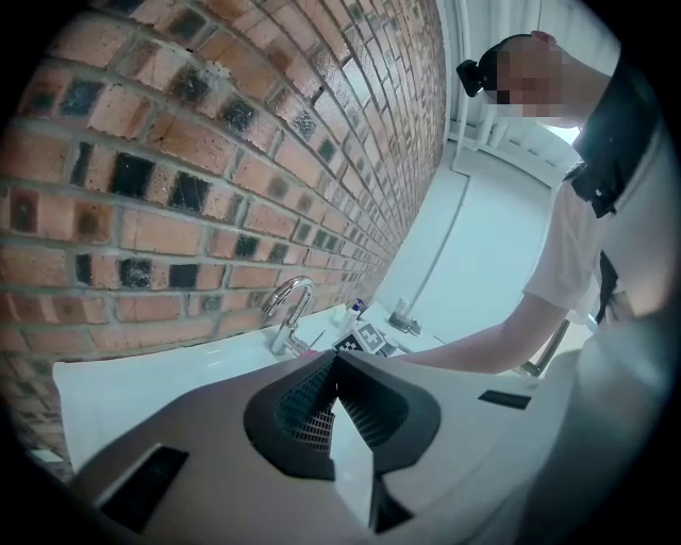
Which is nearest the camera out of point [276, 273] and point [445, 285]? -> point [276, 273]
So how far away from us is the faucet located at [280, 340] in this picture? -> about 402 mm
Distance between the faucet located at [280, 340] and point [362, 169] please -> about 536 mm
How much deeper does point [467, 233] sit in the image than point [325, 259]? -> about 788 mm
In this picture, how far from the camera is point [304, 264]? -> about 440 mm
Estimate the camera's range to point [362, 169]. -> about 421 mm
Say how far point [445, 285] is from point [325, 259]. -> about 1416 mm
